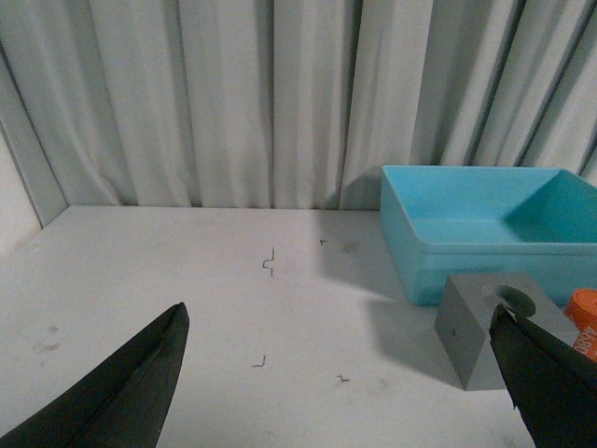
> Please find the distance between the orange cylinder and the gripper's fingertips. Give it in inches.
15.0 inches
